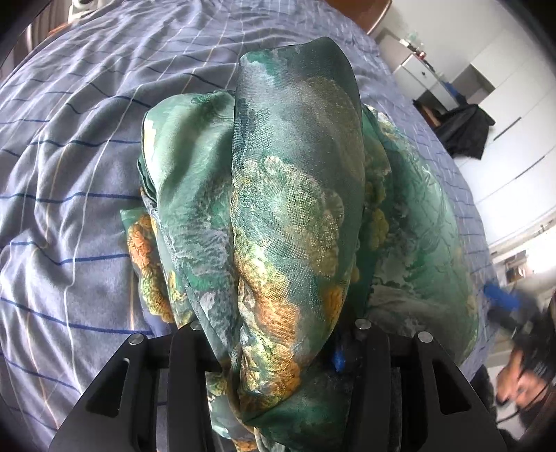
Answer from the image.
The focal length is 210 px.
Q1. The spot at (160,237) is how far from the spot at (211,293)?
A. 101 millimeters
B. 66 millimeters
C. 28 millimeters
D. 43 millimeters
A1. D. 43 millimeters

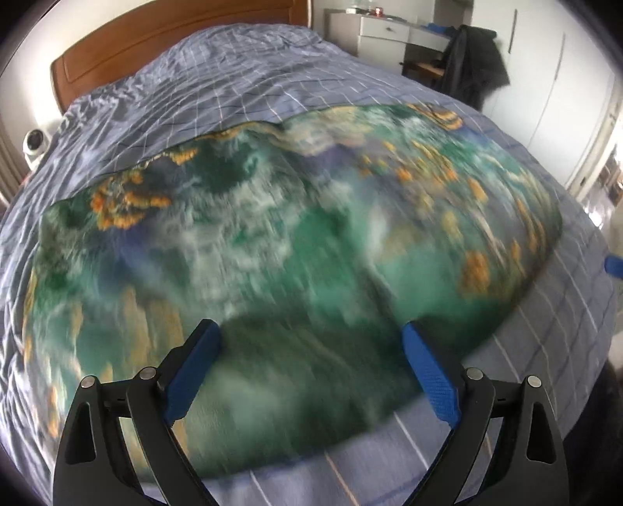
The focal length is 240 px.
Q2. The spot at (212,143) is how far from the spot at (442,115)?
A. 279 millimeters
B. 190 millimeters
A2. A. 279 millimeters

